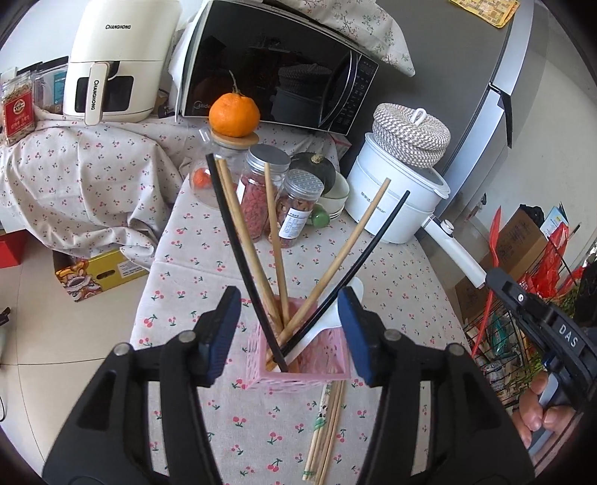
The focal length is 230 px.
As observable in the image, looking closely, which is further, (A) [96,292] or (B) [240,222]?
(A) [96,292]

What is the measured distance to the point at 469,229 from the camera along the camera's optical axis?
1.99 meters

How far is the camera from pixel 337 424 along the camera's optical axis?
0.20 m

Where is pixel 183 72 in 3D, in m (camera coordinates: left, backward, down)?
(0.190, -0.308, -0.293)

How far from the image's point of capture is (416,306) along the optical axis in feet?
1.27

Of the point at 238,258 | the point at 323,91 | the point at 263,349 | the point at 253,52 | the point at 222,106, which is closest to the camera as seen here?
the point at 238,258

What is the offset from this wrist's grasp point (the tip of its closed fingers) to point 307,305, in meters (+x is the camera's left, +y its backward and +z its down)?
(-0.016, -0.050, 0.023)

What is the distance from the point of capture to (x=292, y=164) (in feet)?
1.36

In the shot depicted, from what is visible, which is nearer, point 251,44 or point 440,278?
point 251,44

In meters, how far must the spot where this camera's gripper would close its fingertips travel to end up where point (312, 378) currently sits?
0.08

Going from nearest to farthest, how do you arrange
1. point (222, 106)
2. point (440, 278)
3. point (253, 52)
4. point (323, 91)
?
point (222, 106)
point (253, 52)
point (323, 91)
point (440, 278)

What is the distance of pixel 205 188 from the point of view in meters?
0.40

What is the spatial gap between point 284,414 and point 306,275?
0.21 meters

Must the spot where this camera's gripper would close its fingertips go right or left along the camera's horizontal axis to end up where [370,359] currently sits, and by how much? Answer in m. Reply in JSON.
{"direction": "right", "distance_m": 0.028}

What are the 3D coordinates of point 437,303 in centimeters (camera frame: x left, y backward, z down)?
(-32.7, -41.1, 15.1)

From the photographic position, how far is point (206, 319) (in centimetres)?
8.5

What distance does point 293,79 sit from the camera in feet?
1.36

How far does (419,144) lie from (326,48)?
11.49 inches

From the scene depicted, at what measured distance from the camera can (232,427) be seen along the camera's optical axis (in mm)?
170

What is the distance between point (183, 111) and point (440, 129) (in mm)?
505

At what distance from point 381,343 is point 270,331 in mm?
106

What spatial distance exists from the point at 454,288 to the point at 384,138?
3.669 ft

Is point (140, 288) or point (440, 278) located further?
point (440, 278)

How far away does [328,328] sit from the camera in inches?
8.20

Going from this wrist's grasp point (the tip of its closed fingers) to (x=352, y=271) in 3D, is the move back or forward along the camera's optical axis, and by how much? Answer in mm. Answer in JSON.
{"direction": "forward", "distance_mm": 54}

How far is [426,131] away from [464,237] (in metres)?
2.09

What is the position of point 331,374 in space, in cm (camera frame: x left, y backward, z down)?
(-3.5, -15.6, 11.2)
